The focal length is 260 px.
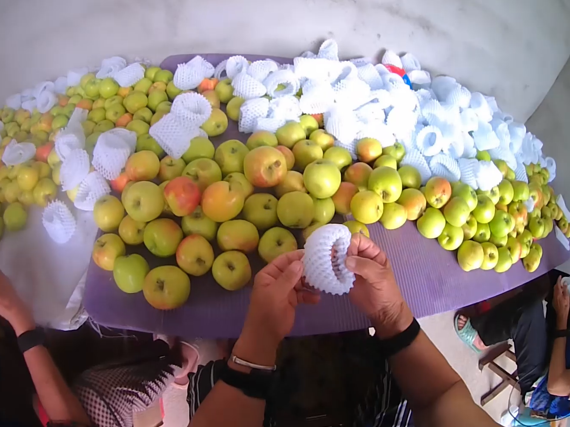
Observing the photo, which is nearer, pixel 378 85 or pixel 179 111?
pixel 179 111

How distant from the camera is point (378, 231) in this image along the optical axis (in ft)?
1.692

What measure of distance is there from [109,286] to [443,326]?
44.38 inches

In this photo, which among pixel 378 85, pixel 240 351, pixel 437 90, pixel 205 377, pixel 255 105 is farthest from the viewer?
pixel 437 90

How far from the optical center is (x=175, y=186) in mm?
374

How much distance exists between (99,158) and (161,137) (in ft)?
0.429

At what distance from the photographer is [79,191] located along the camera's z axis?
1.345ft

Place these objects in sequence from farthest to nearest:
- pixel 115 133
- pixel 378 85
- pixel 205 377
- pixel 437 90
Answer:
1. pixel 437 90
2. pixel 378 85
3. pixel 115 133
4. pixel 205 377

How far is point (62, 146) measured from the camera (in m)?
0.382

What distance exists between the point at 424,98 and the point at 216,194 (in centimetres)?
62.2

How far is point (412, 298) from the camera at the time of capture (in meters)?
0.448

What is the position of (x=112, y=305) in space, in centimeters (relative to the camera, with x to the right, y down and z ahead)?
(-28.8, 15.2, 35.0)

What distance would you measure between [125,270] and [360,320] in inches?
15.71

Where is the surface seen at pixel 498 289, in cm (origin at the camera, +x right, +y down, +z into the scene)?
(57.4, 19.2, 49.9)

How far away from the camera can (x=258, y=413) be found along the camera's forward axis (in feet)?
0.855

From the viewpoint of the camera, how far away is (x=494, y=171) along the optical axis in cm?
46.7

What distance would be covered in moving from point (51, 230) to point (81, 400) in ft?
1.090

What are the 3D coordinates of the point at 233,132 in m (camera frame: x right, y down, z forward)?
(-0.119, -0.192, 0.591)

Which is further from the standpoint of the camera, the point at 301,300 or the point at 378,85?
the point at 378,85

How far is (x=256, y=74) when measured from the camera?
1.934ft

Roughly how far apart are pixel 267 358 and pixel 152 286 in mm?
194

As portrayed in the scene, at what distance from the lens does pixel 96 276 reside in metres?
0.374
